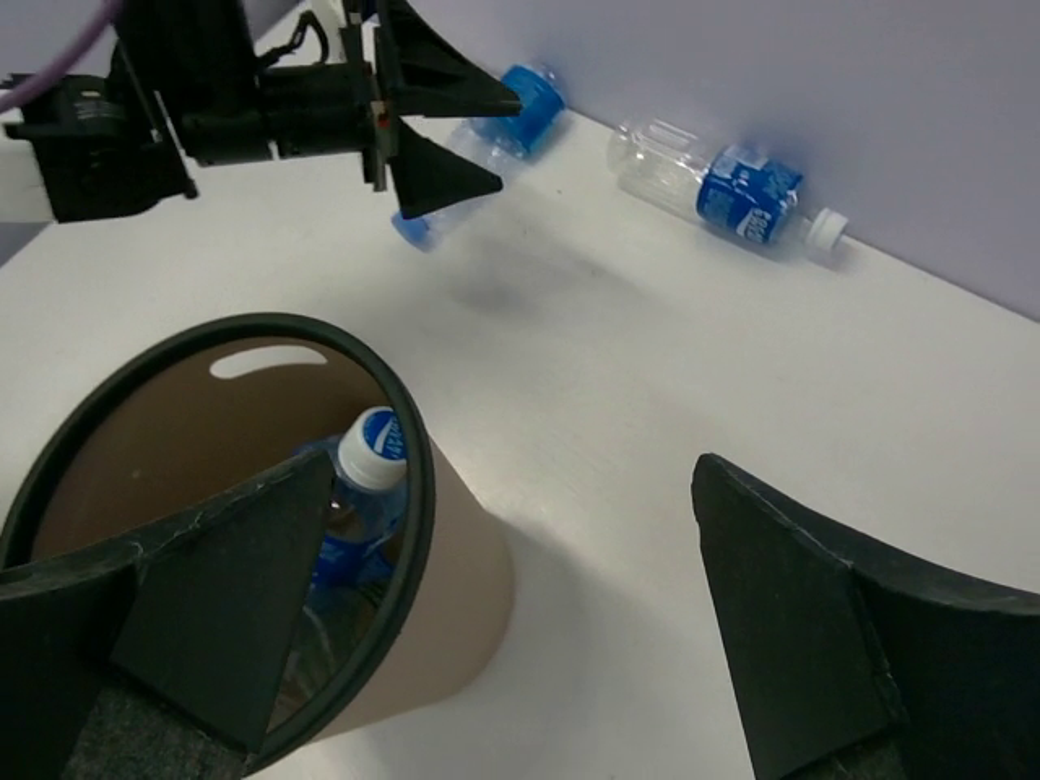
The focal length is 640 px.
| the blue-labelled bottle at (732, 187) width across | 6.5cm. |
